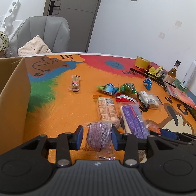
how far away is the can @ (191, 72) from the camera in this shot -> ~54.9 cm
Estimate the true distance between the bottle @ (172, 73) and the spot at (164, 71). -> ~28.8 cm
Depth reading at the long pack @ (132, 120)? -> ~22.9 cm
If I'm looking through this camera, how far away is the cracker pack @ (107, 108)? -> ~24.2 cm
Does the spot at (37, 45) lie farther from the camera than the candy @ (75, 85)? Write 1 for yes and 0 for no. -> 1
